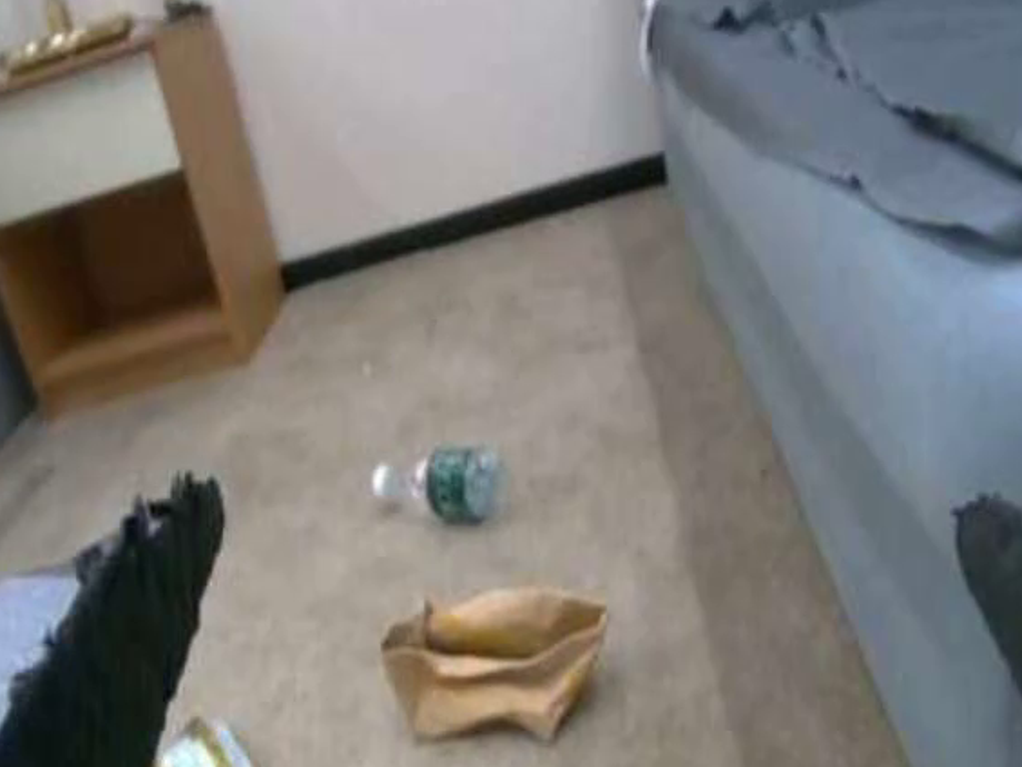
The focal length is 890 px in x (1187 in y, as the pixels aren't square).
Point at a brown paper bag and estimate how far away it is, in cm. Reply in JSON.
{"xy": [508, 655], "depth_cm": 74.1}
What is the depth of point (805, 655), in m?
0.722
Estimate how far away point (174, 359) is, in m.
1.617
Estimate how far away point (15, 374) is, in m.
1.677
